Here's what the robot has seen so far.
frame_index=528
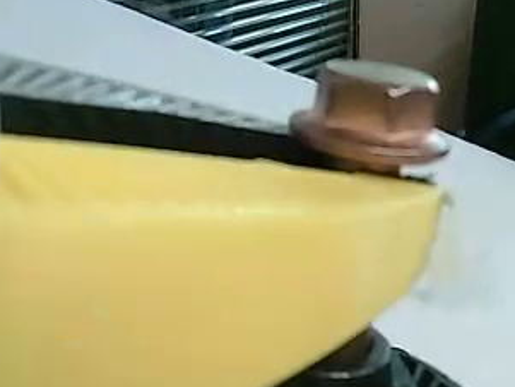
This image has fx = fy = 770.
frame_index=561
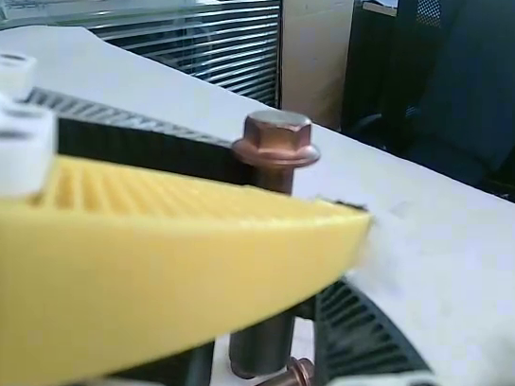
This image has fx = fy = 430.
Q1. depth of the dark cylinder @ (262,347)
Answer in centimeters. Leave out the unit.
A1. 12.5

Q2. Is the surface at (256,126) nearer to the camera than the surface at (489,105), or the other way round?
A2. surface at (256,126)

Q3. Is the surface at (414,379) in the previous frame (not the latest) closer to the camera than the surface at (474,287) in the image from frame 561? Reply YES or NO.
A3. YES

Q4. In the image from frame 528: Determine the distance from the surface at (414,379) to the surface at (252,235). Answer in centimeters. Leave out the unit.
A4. 5.9

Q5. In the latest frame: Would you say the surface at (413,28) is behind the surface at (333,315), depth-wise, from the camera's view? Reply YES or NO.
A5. YES

